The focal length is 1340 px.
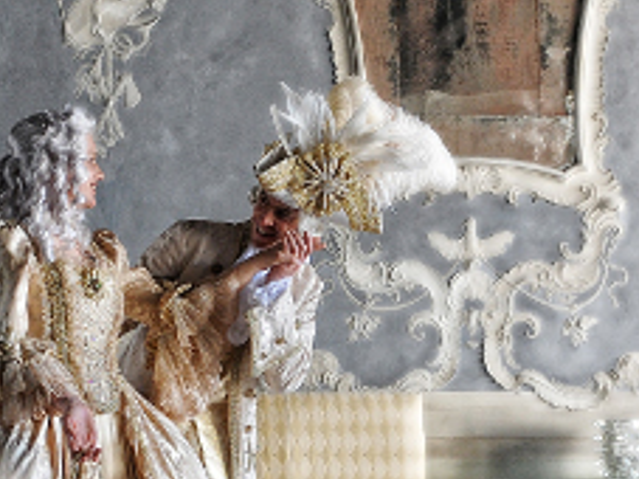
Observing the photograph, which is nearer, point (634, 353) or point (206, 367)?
point (206, 367)

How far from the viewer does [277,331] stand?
305cm

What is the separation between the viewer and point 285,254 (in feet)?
9.96

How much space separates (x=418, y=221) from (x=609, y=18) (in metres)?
1.24

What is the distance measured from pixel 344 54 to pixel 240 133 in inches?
22.5

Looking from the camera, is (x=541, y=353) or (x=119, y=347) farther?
(x=541, y=353)

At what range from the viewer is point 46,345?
107 inches

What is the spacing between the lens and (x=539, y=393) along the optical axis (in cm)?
588

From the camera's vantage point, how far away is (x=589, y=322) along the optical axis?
19.5 feet

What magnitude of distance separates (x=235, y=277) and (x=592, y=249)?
325cm

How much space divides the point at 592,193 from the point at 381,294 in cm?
102

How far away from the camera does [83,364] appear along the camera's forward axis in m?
2.83

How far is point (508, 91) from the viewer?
6.08 metres

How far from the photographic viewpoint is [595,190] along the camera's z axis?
19.8 ft

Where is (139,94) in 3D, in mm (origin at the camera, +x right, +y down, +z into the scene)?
(-797, -640, 5927)

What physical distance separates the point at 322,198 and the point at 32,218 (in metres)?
0.65

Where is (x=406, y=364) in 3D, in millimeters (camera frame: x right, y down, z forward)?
(374, 545, 5856)

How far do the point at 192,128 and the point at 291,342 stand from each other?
118 inches

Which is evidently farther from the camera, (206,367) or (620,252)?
(620,252)

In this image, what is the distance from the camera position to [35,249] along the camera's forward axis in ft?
9.17

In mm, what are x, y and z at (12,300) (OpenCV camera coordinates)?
(-629, 122, 2697)
